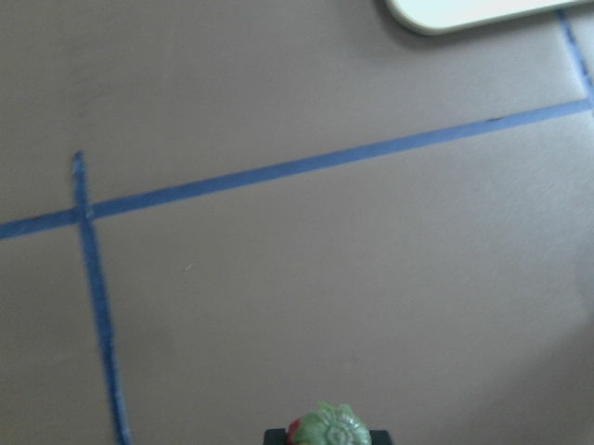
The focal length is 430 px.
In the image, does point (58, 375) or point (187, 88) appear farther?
point (187, 88)

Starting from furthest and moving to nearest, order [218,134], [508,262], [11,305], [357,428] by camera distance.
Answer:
[508,262]
[218,134]
[11,305]
[357,428]

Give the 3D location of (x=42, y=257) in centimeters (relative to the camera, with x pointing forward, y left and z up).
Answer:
(25.2, 14.9, -1.9)

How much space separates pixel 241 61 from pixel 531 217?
23.4 centimetres

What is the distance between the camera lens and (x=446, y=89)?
1.044 ft

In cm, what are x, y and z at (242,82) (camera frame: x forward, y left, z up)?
(29.2, 3.7, 9.6)

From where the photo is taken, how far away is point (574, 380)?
292 millimetres

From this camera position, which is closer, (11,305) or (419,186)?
(11,305)

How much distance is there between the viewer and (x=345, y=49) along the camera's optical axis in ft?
1.011

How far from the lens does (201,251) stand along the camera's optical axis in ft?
0.867

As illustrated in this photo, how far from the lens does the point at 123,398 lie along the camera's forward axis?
245 millimetres

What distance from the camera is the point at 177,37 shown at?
28.8 cm

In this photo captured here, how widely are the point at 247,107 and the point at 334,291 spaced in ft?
0.443

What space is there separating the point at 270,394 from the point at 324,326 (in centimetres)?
5.2

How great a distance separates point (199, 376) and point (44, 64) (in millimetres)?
214

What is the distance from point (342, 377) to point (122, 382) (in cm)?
13.0

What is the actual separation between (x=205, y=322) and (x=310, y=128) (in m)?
0.143

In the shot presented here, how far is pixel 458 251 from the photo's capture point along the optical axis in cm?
29.8

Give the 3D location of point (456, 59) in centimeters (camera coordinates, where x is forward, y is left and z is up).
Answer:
(32.5, -12.0, 12.5)

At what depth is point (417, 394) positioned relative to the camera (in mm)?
271

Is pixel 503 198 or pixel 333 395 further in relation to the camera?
pixel 503 198

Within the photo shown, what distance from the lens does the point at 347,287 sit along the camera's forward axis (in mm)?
275

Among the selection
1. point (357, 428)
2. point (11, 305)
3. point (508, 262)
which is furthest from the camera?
point (508, 262)
